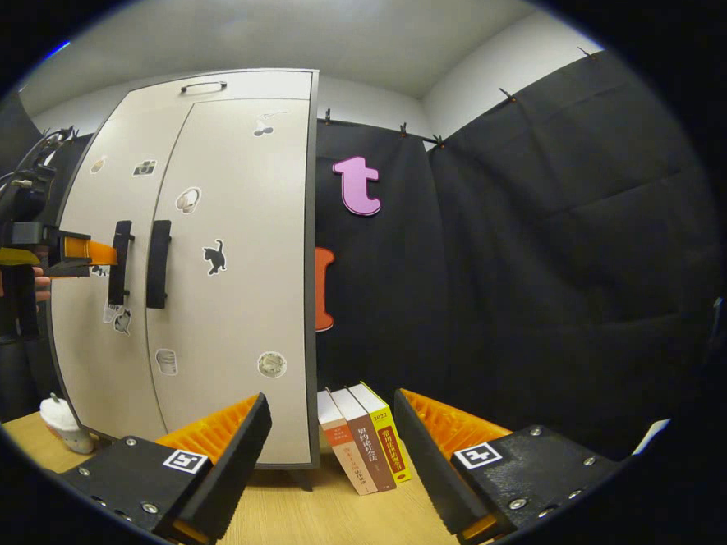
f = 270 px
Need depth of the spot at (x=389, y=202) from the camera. 1006 mm.
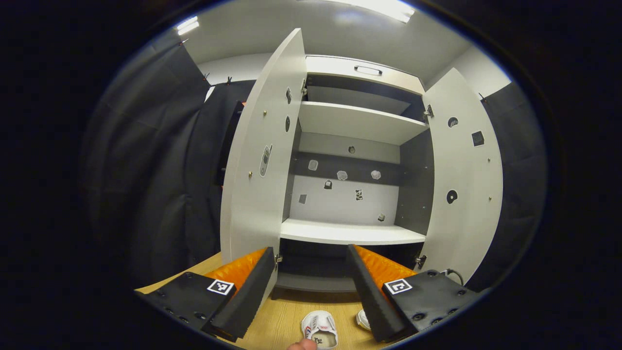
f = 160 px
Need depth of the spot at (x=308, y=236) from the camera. 404 mm.
